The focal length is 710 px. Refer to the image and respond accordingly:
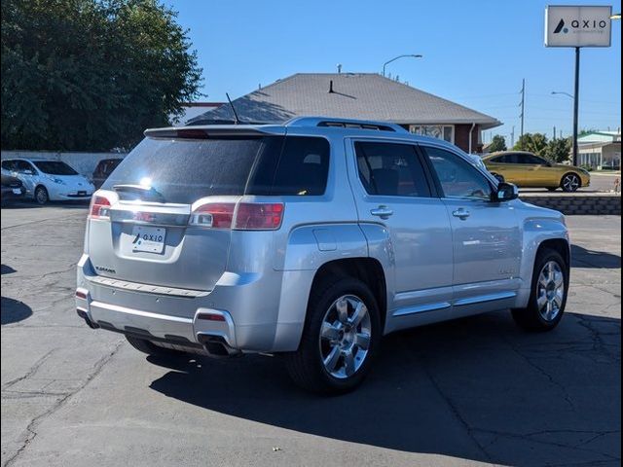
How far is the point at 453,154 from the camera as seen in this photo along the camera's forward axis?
659 cm

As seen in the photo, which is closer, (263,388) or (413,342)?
(263,388)

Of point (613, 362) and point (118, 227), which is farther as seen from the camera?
point (613, 362)

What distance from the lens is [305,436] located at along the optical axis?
4543 millimetres

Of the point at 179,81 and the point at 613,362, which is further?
the point at 179,81

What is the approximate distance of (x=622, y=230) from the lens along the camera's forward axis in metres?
5.14

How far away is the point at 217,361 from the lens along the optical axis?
622cm

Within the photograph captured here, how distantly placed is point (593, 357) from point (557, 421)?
1738mm

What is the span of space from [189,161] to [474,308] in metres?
2.98

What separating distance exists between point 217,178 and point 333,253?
97 centimetres

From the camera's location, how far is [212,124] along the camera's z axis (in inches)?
218

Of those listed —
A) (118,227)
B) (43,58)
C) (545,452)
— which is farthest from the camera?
(43,58)

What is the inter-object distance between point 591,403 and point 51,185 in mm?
22291

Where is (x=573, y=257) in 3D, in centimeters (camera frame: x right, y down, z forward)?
(474, 43, 1280)

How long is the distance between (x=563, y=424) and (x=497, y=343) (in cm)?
209

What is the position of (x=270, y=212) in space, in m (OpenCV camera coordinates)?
(-0.28, -0.14, 4.71)

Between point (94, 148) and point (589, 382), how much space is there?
3096cm

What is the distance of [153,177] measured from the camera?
203 inches

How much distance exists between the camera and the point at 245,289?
4.58m

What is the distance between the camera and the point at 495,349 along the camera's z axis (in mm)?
6656

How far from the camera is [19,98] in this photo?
88.5 feet

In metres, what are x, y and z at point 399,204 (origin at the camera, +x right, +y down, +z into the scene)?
(0.71, -0.23, 5.70)

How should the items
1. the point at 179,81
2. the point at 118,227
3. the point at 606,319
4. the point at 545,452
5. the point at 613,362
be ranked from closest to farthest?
the point at 545,452
the point at 118,227
the point at 613,362
the point at 606,319
the point at 179,81
